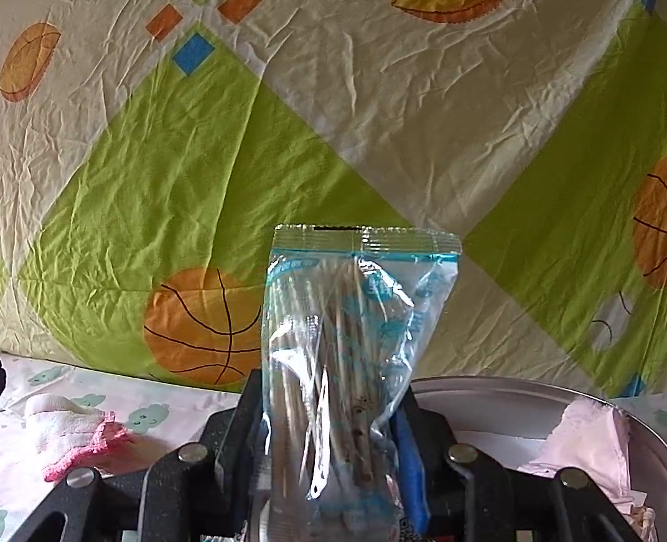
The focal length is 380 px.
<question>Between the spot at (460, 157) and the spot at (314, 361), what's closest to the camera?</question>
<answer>the spot at (314, 361)</answer>
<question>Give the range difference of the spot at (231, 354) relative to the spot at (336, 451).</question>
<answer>314 mm</answer>
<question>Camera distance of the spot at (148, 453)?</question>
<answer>291 mm</answer>
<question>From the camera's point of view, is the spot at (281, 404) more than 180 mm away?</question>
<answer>no</answer>
